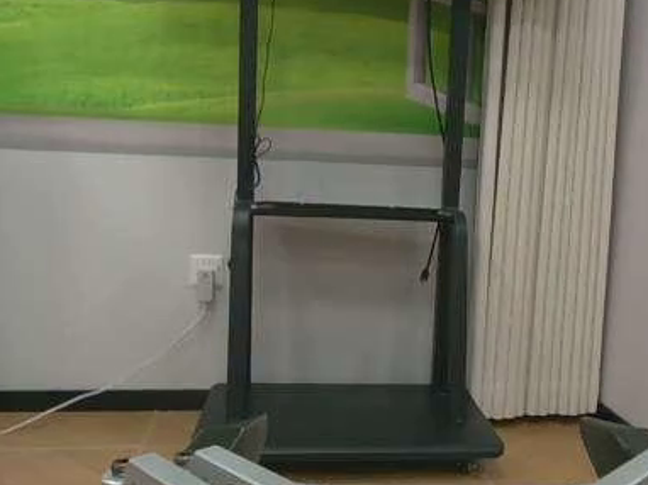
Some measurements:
[INFO] spatial distance pixel column 158, row 258 to pixel column 11, row 136 (metres): 0.5
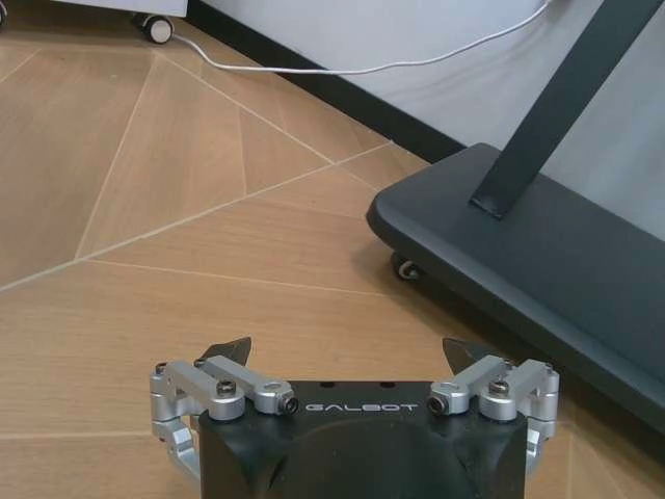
[INFO] spatial distance pixel column 114, row 440 to pixel column 92, row 292 (metres): 0.1
